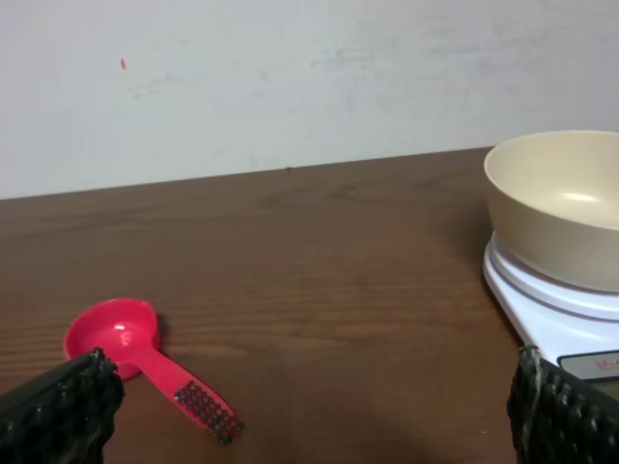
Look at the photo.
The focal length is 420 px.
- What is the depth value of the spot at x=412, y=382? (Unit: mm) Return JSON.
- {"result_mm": 280}
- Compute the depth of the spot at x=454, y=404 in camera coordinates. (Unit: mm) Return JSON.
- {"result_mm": 263}
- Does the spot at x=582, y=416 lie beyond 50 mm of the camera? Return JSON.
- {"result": true}
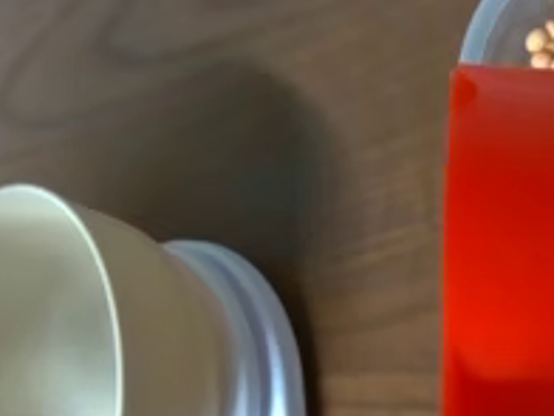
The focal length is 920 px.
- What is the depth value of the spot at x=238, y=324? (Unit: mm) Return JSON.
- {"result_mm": 391}
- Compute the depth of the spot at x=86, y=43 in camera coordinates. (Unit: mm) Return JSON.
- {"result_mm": 574}
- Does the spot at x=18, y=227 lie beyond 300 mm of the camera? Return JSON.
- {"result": true}
